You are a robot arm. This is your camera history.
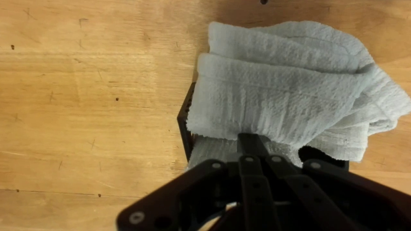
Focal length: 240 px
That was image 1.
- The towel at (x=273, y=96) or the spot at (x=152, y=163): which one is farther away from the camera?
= spot at (x=152, y=163)
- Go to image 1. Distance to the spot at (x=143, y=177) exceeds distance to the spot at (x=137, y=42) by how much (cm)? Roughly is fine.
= 7
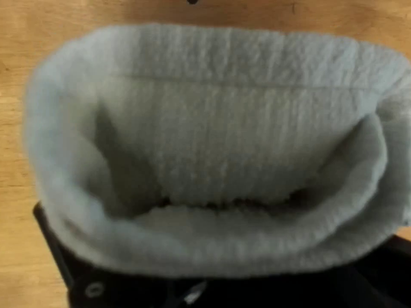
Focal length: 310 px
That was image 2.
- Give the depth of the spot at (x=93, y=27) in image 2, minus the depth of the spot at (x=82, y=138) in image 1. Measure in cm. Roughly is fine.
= -13
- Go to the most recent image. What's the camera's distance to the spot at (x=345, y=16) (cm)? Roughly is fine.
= 25
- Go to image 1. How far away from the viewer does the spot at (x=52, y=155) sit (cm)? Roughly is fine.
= 36
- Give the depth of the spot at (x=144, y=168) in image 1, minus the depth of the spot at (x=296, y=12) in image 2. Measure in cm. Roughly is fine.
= 12
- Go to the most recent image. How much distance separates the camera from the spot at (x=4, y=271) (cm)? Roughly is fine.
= 27
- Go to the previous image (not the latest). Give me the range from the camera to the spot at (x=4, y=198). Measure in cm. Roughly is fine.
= 40
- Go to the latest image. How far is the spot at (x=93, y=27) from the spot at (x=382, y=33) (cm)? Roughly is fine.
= 22
